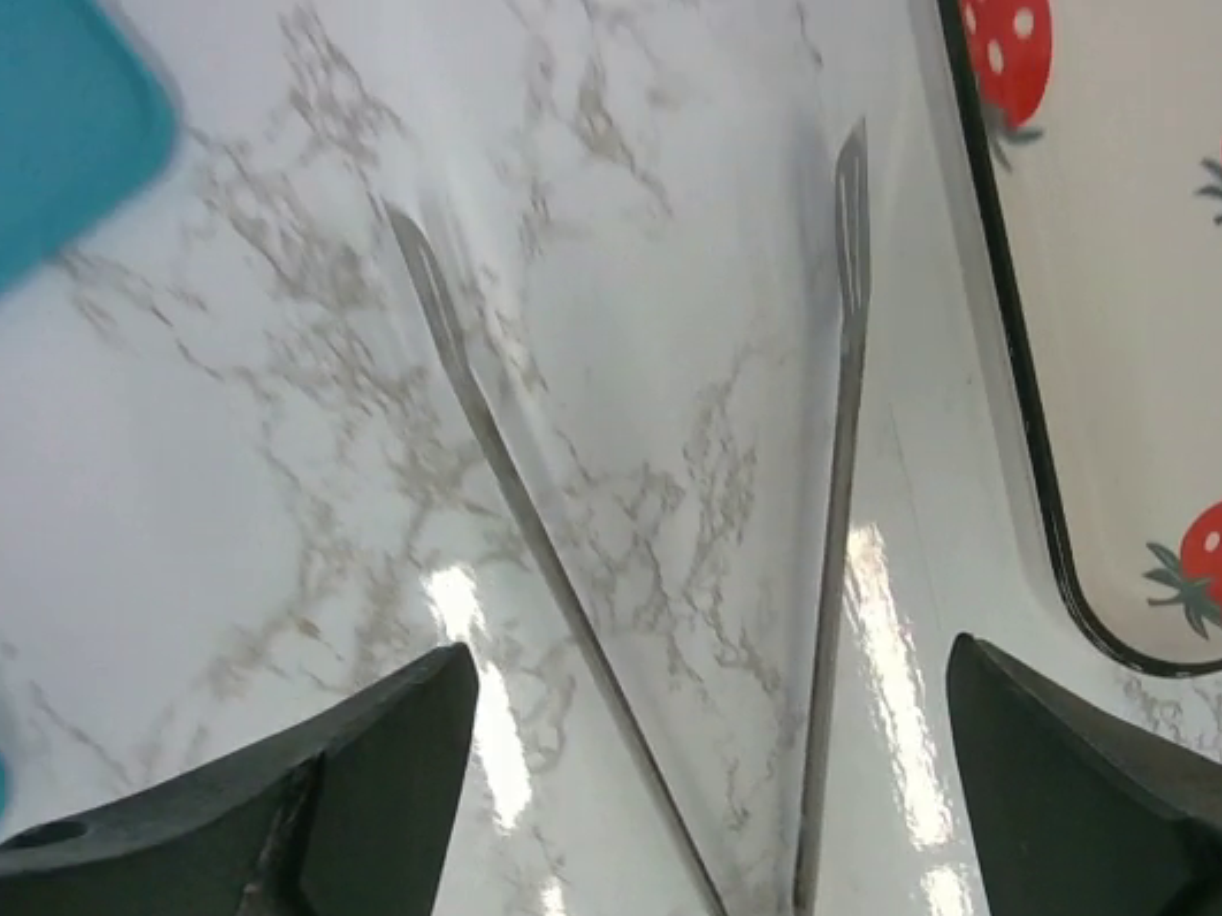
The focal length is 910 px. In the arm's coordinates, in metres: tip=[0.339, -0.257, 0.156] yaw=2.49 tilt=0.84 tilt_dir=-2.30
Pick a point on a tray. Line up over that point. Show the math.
Tray: pixel (1068, 574)
Where the gripper would land: (676, 593)
Gap right in the image ≈ 0.124 m
Gap up in the image ≈ 0.006 m
Image right, in the arm's axes = (cos(yaw), sin(yaw)) = (cos(2.49), sin(2.49)) = (-0.795, 0.606)
Image up, in the arm's axes = (-sin(yaw), cos(yaw)) = (-0.606, -0.795)
Move = gap right · image right + gap up · image up = 0.124 · (-0.795, 0.606) + 0.006 · (-0.606, -0.795) = (-0.102, 0.070) m
New position = tip + move = (0.339, -0.257) + (-0.102, 0.070) = (0.237, -0.187) m
Distance to move = √((-0.102)² + 0.070²) = 0.124 m
Lined up already (within 0.02 m)? 0.124 ≥ 0.02, so no
